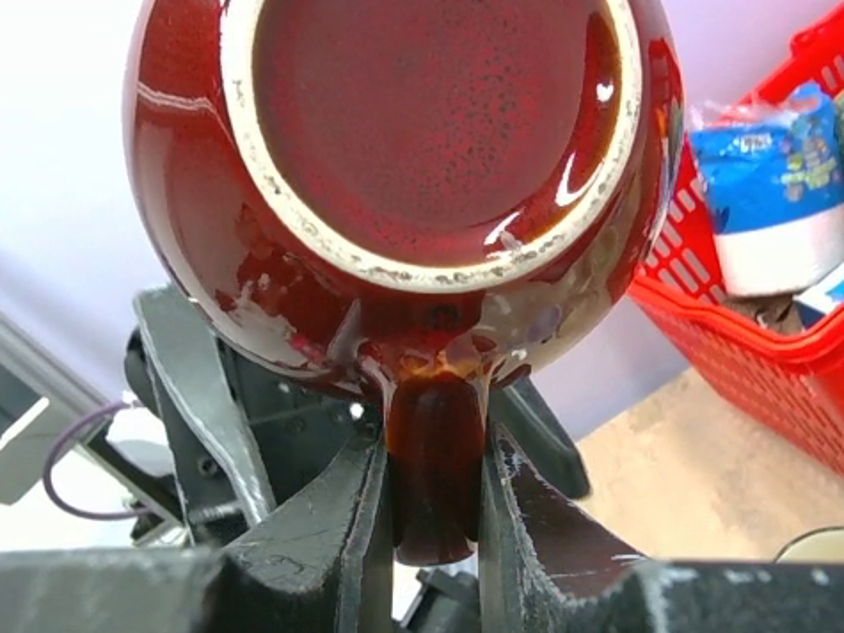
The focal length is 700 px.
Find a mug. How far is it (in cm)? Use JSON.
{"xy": [402, 118], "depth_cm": 9.6}
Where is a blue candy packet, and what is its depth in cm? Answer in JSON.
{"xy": [770, 162], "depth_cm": 55.8}
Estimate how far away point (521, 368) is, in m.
0.116
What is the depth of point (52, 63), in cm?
63.0
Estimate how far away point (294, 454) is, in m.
0.236
